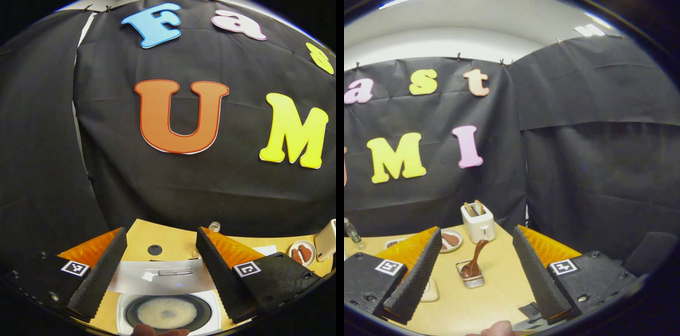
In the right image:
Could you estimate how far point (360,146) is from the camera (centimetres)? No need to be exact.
That's 52 cm.
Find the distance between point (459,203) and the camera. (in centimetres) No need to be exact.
Point (459,203) sits about 90 cm away.
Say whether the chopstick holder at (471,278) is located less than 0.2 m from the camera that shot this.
no
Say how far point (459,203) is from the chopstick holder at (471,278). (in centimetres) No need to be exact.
Somewhere around 62 cm.
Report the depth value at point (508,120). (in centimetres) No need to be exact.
It's roughly 109 cm from the lens.
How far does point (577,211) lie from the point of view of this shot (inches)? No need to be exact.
34 in, roughly.
